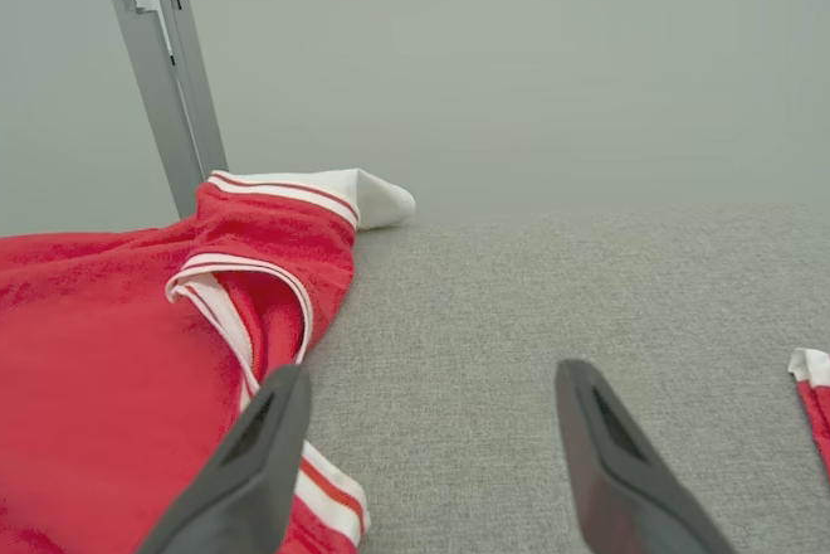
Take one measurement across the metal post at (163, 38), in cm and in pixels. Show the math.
True span ~ 7.6 cm
Endpoints: (127, 49), (196, 29)
Span in the image = sqrt((196 - 127)**2 + (49 - 29)**2) = 72 px
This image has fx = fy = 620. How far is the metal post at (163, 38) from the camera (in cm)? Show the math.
Depth = focal length * true span / span in the image = 620 * 7.6 / 72 = 65.4 cm
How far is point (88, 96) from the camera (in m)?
0.661
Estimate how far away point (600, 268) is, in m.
0.340
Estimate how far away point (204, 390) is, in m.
0.263
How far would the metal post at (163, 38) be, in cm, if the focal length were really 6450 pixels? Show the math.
Depth = focal length * true span / span in the image = 6450 * 7.6 / 72 = 680.8 cm
